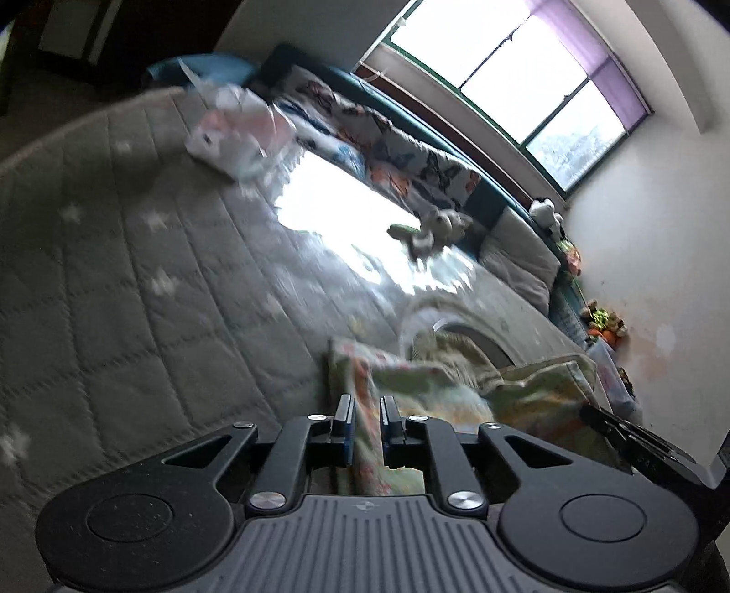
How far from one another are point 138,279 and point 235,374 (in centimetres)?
9.7

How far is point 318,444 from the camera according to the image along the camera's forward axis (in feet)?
0.322

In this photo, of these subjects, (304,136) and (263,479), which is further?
(304,136)

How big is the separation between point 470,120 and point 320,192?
7.305ft

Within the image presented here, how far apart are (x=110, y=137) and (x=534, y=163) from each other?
2.946 metres

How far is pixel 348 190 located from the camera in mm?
492

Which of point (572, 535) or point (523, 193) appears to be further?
point (523, 193)

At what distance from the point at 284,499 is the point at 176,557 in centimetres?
2.6

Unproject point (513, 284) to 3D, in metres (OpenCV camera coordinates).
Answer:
(0.840, -0.215, 1.829)

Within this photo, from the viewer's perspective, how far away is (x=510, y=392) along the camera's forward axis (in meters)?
0.303

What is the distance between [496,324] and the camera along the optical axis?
522 mm

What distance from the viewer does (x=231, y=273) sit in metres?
0.252

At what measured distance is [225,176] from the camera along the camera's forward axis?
32.5cm

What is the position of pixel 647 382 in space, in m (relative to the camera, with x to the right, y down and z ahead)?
(1.608, 0.347, 1.444)

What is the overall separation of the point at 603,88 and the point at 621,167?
70.9 centimetres

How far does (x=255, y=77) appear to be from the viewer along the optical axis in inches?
50.61

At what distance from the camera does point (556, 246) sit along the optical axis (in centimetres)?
203.8

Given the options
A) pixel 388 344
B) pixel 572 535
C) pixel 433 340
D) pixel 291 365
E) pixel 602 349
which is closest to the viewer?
pixel 572 535

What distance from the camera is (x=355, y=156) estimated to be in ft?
4.711

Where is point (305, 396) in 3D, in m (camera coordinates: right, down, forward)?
(-0.043, 0.051, 0.226)

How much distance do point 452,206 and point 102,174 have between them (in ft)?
5.652

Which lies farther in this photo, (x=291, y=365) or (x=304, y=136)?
(x=304, y=136)

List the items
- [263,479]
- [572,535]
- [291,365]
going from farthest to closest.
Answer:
1. [291,365]
2. [263,479]
3. [572,535]
